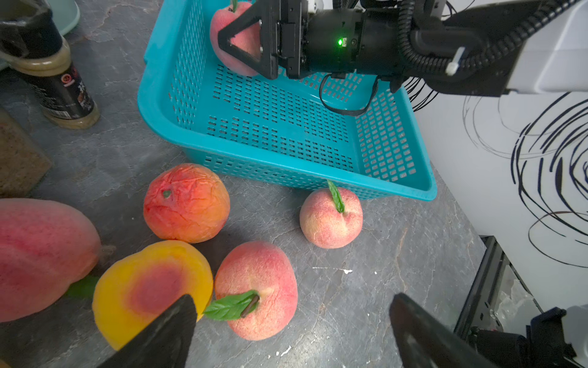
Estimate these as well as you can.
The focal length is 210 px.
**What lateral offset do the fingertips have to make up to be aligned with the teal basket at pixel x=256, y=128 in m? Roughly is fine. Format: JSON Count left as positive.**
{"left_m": 0.05}

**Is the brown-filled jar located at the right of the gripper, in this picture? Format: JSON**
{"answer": false}

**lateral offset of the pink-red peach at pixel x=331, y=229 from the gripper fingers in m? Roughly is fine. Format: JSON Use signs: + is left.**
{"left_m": -0.05}

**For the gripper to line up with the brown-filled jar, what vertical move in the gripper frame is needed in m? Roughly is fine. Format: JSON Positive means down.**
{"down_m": -0.09}

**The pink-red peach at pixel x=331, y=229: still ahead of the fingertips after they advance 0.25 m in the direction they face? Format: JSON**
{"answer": false}

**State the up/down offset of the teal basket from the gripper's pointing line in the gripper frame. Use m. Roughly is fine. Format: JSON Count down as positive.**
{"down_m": -0.02}

